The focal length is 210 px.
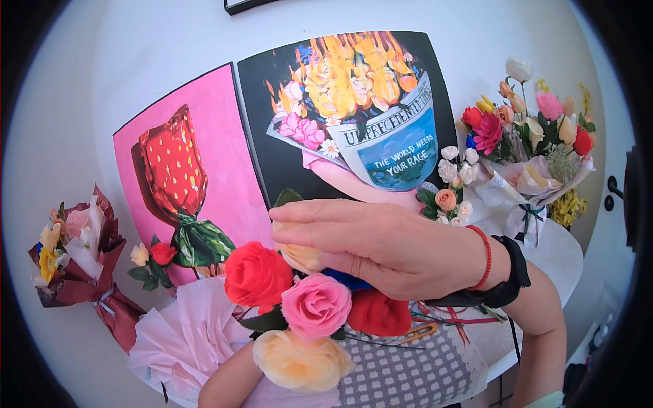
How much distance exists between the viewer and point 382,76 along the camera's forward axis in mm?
375

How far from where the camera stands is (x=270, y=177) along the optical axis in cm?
43.9

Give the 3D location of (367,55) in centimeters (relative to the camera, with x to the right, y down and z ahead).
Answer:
(9.7, -30.8, 36.3)

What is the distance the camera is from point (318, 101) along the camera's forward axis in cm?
39.3

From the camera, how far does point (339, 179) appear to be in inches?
17.17

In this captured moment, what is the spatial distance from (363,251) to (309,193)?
13.68 inches

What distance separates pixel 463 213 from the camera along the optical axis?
365 mm

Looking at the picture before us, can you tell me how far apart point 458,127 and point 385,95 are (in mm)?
216

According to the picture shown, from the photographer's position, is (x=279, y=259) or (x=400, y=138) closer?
(x=279, y=259)

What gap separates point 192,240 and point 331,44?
1.885ft

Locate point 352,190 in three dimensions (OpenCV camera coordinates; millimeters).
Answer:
(65, -19, 439)

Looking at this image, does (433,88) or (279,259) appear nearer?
(279,259)

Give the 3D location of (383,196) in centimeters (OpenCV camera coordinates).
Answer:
(13.2, -0.6, 43.8)

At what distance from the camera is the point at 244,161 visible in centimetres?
42.5

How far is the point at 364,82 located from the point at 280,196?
0.334 m

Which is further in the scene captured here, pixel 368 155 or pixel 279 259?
pixel 368 155

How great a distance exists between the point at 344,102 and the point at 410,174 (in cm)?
21.0

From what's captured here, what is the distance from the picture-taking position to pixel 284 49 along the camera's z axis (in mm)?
361

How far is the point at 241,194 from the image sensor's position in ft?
1.448

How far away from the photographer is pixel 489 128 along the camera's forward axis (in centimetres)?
32.6

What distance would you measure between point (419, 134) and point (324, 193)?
24.9cm
